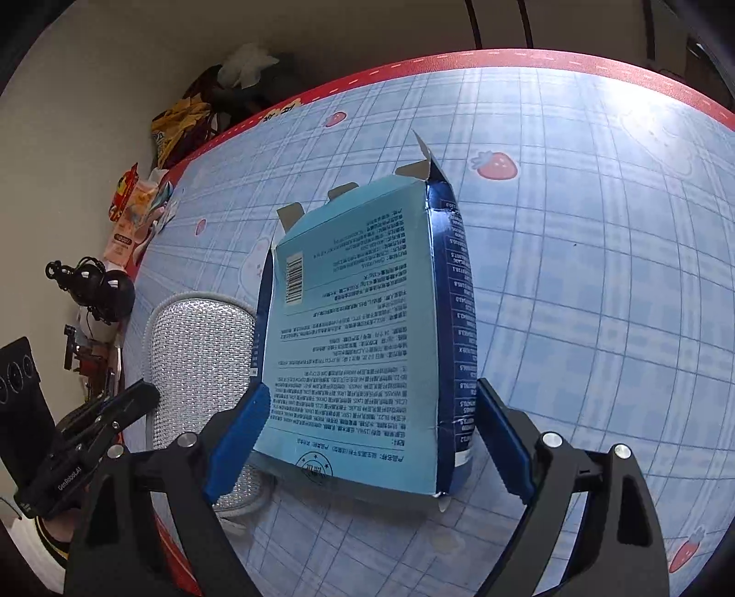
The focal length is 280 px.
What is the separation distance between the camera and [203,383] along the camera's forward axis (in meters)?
0.157

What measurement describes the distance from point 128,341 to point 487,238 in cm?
60.4

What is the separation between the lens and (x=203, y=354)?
163mm

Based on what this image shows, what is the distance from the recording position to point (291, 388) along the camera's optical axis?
0.139 m

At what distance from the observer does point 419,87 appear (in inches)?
7.99

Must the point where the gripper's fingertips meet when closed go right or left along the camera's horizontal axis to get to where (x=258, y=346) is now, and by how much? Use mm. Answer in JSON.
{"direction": "left", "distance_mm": 67}

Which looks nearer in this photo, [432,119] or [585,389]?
[585,389]

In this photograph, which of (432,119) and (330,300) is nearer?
(330,300)

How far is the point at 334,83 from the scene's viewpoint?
0.938 ft

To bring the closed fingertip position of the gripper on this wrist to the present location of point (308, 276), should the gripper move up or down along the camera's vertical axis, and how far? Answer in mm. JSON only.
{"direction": "up", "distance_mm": 52}

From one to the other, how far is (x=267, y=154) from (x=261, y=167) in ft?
0.075

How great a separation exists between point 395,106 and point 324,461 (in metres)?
0.271

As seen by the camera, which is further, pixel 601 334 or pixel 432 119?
pixel 432 119

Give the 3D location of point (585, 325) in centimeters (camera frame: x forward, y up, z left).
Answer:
(10.1, -0.9, -10.1)

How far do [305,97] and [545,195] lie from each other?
34.9cm

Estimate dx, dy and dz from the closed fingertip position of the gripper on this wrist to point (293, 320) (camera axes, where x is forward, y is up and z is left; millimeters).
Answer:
(22, 28, 41)

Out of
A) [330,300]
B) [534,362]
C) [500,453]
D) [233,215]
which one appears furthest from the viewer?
[233,215]

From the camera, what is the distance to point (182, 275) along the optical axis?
1.044 feet

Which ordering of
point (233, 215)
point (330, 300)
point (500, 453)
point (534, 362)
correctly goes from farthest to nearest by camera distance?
point (233, 215), point (330, 300), point (534, 362), point (500, 453)

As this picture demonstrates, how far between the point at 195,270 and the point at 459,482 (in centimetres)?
33.7

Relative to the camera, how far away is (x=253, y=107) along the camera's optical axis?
32.70 inches

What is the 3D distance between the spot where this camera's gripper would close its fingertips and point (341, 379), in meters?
0.014

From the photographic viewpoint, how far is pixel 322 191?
0.215 m

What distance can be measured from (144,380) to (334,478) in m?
0.143

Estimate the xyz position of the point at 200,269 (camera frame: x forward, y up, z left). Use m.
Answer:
(0.289, 0.042, 0.193)

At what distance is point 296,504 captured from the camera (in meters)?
0.146

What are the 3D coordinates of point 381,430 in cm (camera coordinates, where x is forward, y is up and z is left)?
(10.3, -4.9, -0.6)
